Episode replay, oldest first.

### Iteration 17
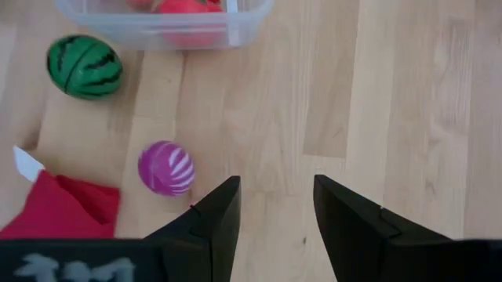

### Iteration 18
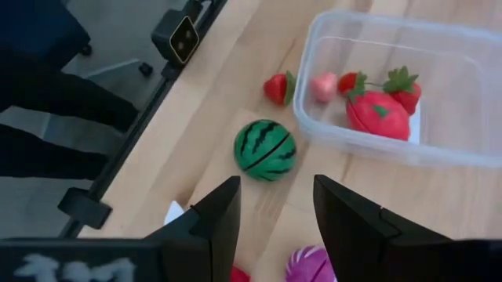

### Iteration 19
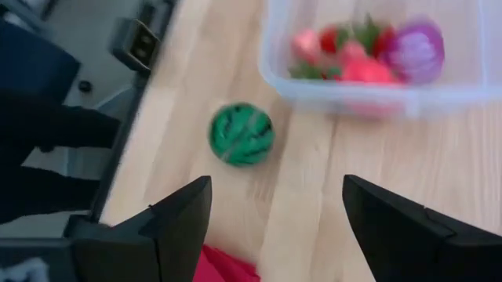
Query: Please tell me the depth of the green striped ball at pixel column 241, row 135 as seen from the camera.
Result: 0.213 m
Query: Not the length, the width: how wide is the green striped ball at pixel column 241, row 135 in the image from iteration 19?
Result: 0.058 m
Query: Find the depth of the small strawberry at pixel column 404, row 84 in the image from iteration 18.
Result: 0.264 m
